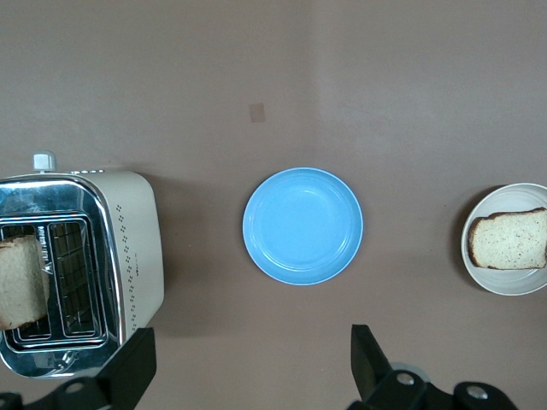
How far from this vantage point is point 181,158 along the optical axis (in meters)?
0.54

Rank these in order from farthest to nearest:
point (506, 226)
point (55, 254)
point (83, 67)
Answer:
point (506, 226) > point (83, 67) > point (55, 254)

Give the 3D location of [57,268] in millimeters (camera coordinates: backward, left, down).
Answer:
(-385, 256, 70)

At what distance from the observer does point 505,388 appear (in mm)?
624

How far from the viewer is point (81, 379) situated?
0.348 feet

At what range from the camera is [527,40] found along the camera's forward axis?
0.53 m

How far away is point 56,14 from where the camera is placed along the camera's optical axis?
506 millimetres

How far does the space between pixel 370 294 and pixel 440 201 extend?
203 millimetres

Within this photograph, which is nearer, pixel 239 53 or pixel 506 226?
pixel 239 53

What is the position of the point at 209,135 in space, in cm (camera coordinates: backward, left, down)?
(-53.9, 10.8, -11.9)

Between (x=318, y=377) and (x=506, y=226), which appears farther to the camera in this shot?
(x=318, y=377)

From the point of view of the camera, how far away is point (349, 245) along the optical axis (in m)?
0.56

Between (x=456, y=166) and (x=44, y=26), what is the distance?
69.8 centimetres

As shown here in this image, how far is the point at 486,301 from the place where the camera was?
1.959 feet

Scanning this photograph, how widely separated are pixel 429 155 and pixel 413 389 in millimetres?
526

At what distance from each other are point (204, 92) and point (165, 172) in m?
0.14

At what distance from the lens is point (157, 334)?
58.5 centimetres

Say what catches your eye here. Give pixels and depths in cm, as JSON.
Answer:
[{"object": "toaster", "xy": [128, 256], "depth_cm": 41.7}]
